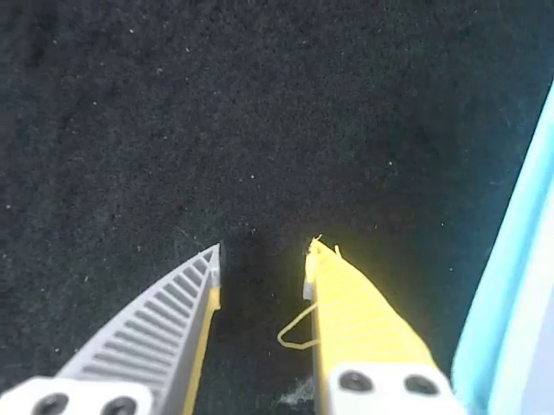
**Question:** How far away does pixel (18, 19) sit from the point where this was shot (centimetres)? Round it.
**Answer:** It's 13 centimetres away.

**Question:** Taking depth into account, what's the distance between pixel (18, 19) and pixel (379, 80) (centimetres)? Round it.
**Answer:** roughly 13 centimetres

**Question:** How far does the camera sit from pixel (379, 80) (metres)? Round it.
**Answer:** Somewhere near 0.15 metres.

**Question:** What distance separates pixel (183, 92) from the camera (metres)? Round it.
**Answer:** About 0.14 metres from the camera.

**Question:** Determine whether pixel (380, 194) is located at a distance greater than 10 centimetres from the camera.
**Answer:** yes

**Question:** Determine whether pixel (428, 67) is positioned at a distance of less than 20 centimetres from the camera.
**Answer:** yes

